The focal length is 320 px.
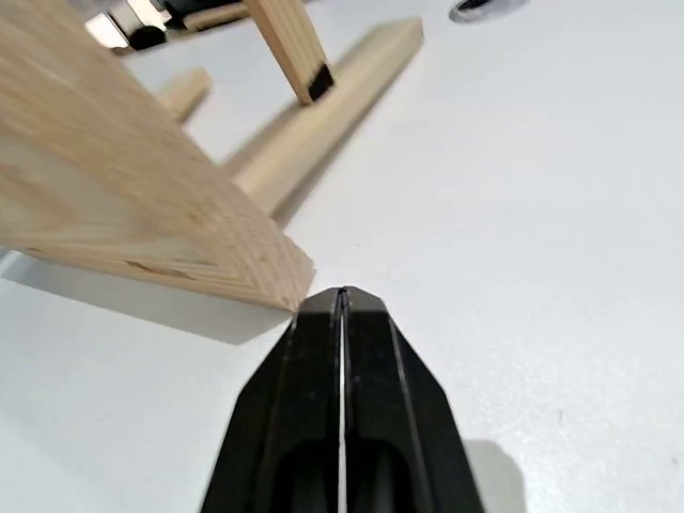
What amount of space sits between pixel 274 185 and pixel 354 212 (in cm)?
4.3

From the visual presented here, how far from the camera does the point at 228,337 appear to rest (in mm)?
146

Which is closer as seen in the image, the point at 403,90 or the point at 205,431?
the point at 205,431

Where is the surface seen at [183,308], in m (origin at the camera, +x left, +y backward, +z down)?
(0.081, -0.167, 0.017)

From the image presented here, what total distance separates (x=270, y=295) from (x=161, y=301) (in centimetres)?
8.1

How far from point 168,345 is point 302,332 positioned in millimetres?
113

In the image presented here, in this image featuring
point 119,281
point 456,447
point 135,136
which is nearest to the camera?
point 456,447

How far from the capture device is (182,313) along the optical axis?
0.16 metres

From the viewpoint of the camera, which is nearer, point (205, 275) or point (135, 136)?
point (135, 136)

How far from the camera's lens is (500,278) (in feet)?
0.41

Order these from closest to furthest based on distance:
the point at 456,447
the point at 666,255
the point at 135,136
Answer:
1. the point at 456,447
2. the point at 135,136
3. the point at 666,255

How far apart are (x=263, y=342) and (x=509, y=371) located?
0.309 feet

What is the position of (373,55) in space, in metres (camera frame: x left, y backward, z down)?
(-0.021, -0.211, -0.143)

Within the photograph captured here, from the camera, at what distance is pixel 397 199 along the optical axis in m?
0.16

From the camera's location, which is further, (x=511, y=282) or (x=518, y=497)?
(x=511, y=282)

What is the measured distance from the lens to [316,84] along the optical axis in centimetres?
19.3

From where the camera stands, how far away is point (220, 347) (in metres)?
0.14

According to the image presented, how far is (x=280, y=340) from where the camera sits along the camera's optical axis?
7.2 centimetres

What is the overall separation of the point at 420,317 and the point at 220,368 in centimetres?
8.6

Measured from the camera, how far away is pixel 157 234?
105mm

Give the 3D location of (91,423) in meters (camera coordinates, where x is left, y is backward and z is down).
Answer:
(0.111, -0.144, 0.066)

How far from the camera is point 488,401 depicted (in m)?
0.10

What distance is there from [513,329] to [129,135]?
0.13 metres
